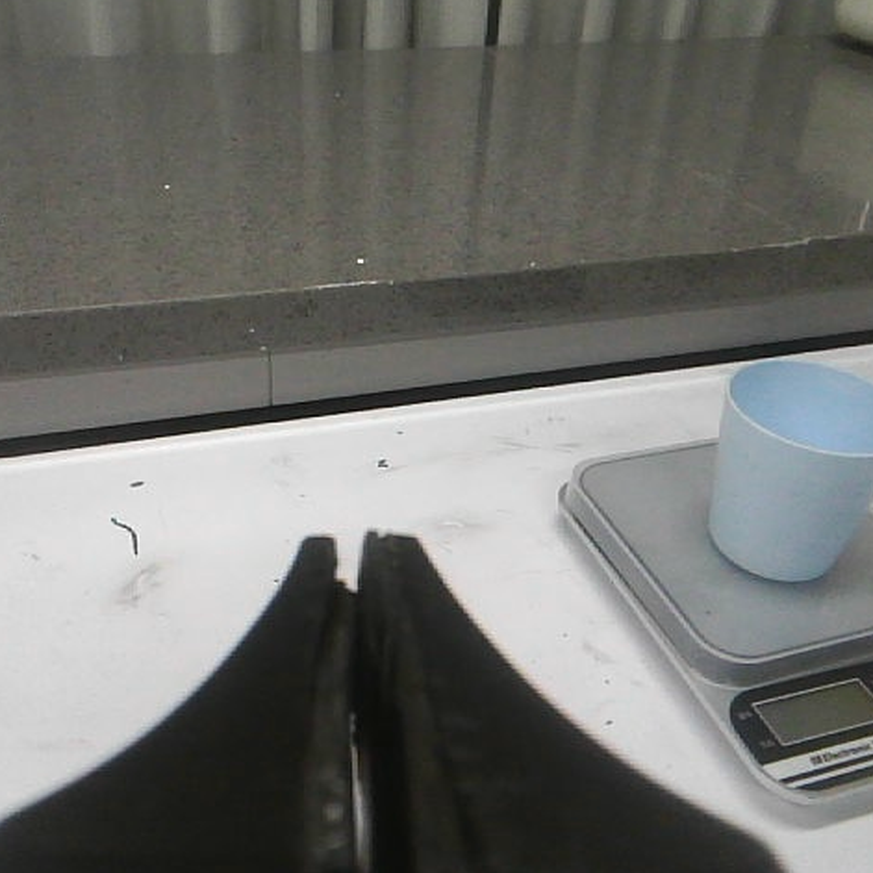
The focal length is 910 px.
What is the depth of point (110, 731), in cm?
38.8
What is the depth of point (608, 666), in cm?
42.3
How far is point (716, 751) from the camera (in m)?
0.39
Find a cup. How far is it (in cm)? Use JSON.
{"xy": [807, 466], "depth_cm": 37.2}
